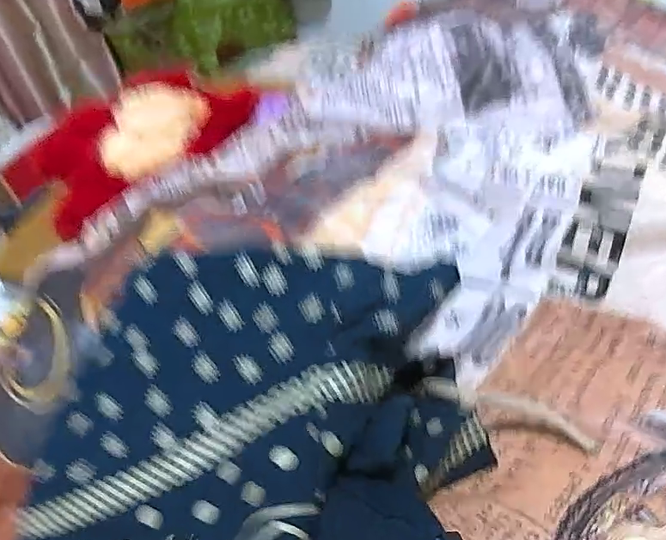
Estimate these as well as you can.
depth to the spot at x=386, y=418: 22.0 centimeters
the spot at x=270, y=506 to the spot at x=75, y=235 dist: 46.1 centimeters
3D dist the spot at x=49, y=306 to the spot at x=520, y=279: 33.5 centimeters
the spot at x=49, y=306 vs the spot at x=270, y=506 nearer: the spot at x=270, y=506
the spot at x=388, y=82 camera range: 56.8 centimeters
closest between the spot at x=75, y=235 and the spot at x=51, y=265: the spot at x=51, y=265
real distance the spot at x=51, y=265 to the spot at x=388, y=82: 39.4 centimeters
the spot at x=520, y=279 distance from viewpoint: 34.5 centimeters
